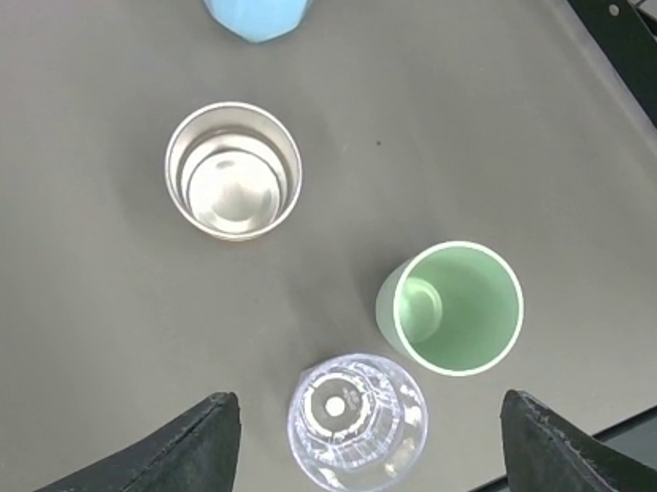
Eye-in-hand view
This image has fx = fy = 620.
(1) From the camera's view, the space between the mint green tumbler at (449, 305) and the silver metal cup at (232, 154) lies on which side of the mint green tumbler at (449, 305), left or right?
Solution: left
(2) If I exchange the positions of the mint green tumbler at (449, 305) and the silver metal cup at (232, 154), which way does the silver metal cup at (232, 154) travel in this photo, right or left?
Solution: right
